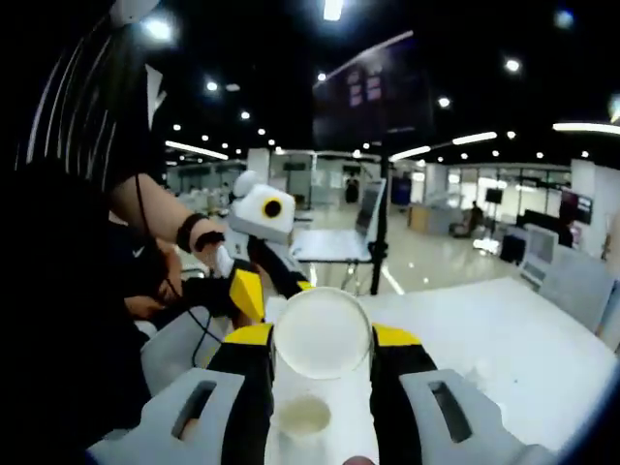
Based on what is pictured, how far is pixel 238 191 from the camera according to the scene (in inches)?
9.82

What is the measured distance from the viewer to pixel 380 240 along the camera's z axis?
2.552 feet

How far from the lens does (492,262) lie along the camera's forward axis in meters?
3.10

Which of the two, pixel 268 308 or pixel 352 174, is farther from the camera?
pixel 352 174

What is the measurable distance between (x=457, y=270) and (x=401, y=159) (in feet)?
11.13

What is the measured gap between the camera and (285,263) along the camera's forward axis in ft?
0.82

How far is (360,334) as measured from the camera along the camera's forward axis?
104 mm

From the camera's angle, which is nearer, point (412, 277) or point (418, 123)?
point (418, 123)

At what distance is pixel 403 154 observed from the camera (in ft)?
16.16

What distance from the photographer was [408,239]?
4532mm

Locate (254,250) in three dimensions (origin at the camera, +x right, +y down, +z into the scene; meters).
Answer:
(-0.084, 0.018, 0.254)

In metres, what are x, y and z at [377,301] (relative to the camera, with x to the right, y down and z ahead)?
(0.195, 0.220, 0.655)

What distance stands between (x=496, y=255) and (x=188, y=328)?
520.0 cm

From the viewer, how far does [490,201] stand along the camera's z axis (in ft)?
11.09

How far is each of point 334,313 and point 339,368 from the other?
0.110ft

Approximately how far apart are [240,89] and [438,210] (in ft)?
16.11

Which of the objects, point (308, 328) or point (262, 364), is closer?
point (262, 364)

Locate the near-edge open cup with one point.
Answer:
(304, 417)
